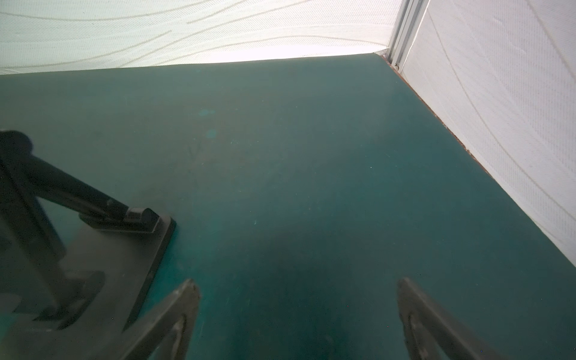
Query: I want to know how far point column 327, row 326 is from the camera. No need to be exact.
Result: approx. 14 cm
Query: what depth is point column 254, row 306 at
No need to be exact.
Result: approx. 15 cm
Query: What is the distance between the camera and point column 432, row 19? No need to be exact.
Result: approx. 34 cm
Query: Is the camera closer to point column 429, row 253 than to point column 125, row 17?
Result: yes
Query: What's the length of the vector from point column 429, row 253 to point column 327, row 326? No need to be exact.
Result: approx. 10 cm
